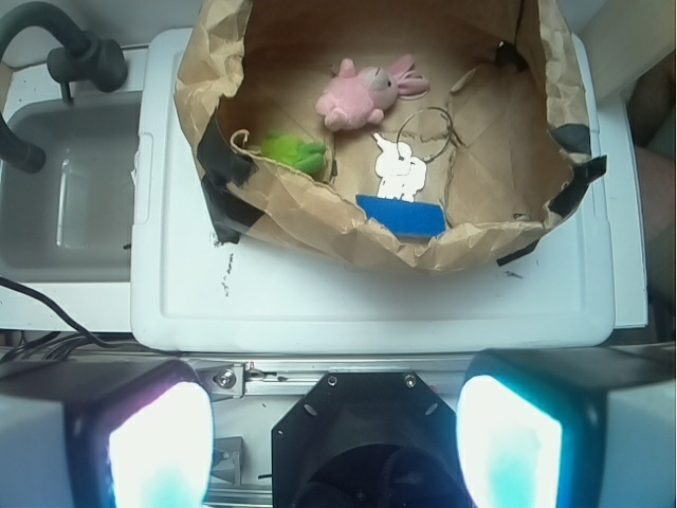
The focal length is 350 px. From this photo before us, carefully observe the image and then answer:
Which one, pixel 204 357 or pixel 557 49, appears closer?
pixel 557 49

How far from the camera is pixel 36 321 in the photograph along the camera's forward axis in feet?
0.988

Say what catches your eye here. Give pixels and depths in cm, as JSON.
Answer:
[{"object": "silver keys", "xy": [400, 168], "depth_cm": 30.3}, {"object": "sink", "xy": [62, 185], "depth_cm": 31.5}, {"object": "paper bowl", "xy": [306, 207], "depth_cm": 18.2}]

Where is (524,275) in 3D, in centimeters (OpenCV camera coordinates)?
(17.0, 1.4, 28.8)

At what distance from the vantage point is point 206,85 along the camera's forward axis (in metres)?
0.198

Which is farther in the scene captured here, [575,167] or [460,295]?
[460,295]

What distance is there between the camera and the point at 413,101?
1.021 ft

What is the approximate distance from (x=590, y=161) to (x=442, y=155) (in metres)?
0.140

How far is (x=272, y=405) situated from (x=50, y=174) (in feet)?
0.985

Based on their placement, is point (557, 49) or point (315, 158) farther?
point (315, 158)

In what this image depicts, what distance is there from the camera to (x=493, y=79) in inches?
11.87

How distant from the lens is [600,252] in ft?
0.943

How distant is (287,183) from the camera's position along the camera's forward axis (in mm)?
183

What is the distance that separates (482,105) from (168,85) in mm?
286

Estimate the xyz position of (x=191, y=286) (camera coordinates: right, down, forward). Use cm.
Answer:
(-11.1, 2.3, 29.6)

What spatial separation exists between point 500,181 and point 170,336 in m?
0.313

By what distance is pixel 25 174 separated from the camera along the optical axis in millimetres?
317

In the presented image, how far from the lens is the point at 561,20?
0.189 m
